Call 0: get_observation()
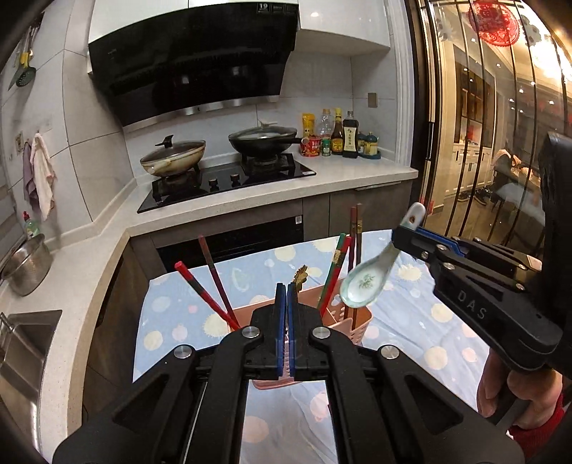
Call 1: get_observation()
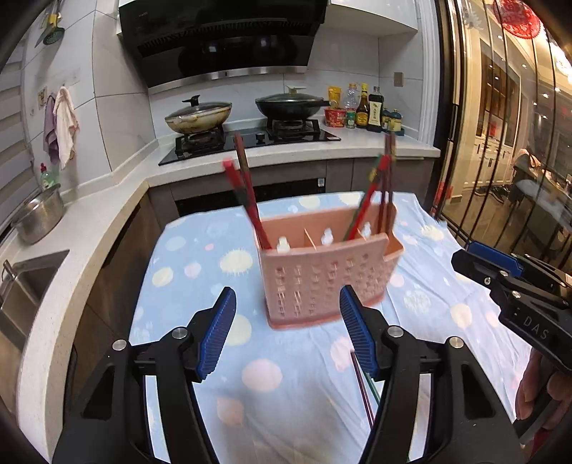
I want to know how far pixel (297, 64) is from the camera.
Roughly 95.7 cm from the viewpoint.

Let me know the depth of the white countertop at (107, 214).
I'd say 45.8 cm.

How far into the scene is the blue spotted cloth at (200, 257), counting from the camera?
Around 40.5 cm.

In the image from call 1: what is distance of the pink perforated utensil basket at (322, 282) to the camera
23.9 cm, roughly.

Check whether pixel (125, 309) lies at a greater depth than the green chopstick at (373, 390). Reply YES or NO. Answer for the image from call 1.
YES

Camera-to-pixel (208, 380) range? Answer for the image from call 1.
Somewhere near 22.0 cm.

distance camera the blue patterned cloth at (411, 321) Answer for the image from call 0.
It's roughly 35.8 cm from the lens.

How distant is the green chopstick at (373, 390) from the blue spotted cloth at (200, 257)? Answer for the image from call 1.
I get 37.1 cm.

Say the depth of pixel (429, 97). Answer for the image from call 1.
Estimated at 79.4 cm.

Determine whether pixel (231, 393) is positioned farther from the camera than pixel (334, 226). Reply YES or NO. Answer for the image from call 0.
NO

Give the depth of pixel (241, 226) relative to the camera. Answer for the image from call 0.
Around 80.6 cm.

